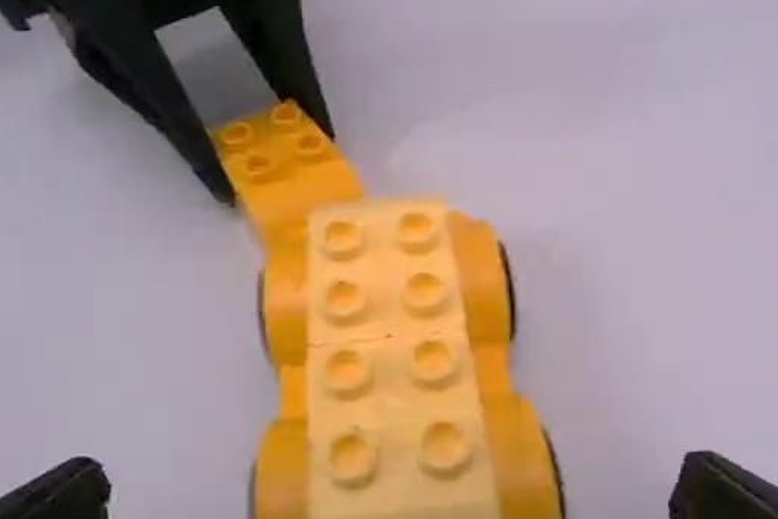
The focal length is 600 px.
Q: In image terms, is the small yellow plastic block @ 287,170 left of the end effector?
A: yes
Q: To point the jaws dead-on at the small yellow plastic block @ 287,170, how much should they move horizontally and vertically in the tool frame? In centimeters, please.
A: left: 3.1, up: 2.2
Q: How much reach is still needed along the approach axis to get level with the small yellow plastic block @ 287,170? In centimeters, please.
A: 10.1
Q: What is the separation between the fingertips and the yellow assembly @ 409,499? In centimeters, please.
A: 0.7
